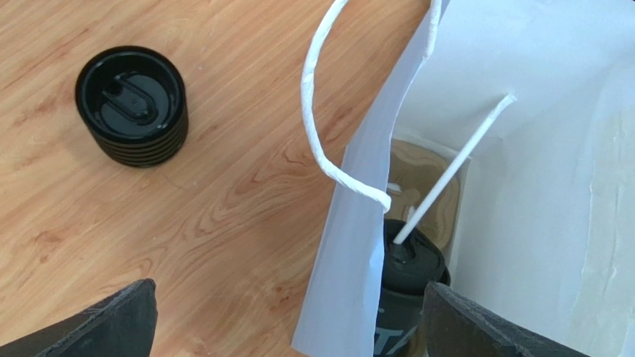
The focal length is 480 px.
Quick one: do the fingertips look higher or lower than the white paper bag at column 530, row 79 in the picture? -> Lower.
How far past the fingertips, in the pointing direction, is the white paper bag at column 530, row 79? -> 19.9 cm.
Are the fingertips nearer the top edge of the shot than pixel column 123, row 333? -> Yes.
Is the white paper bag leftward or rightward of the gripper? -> Right.
